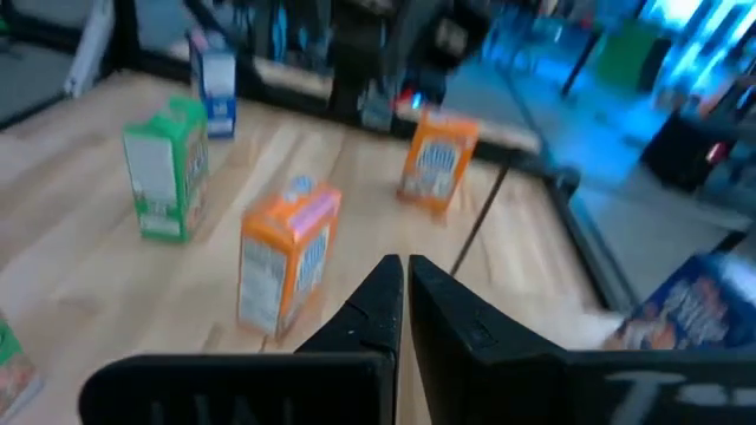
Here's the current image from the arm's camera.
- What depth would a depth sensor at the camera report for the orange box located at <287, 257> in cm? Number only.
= 25.8
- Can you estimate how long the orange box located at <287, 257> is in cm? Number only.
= 13.1
